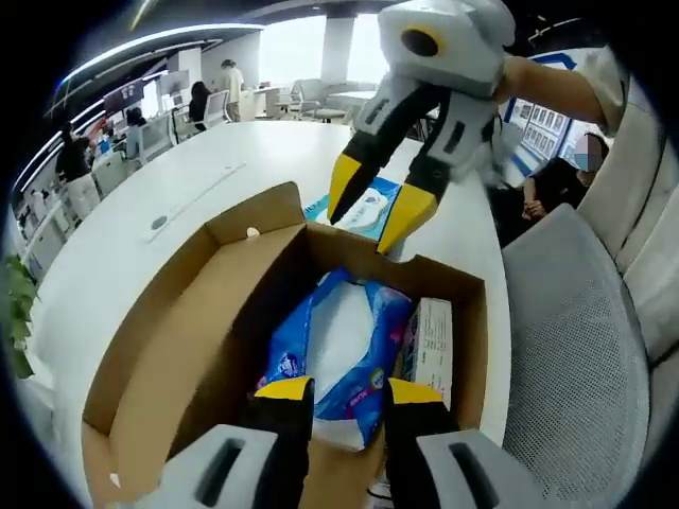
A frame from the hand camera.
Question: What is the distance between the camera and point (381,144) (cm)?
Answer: 13.0 centimetres

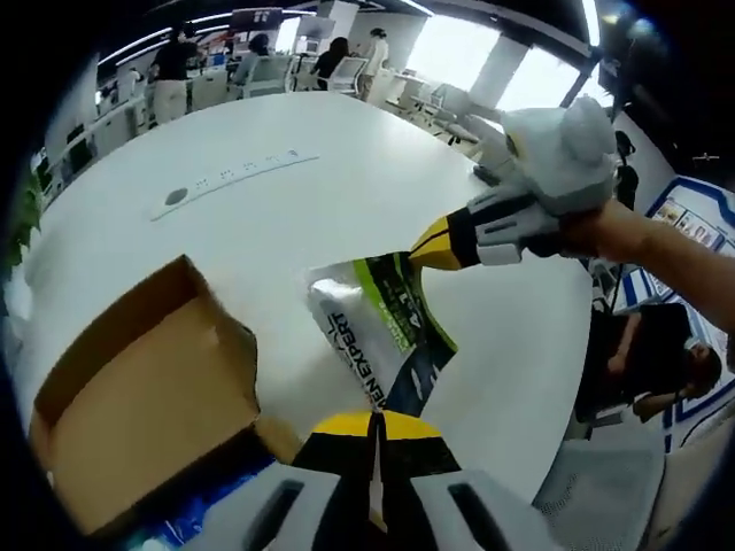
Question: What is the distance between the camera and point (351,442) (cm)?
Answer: 7.6 centimetres

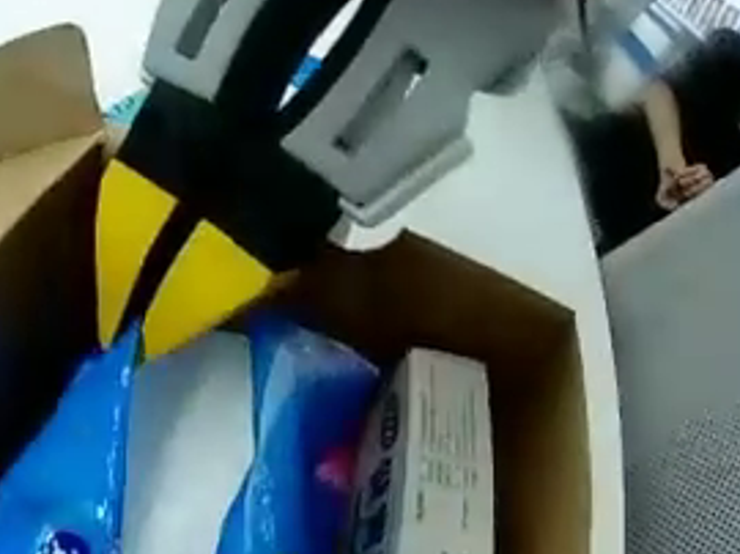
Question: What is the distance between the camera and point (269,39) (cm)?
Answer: 12.0 centimetres

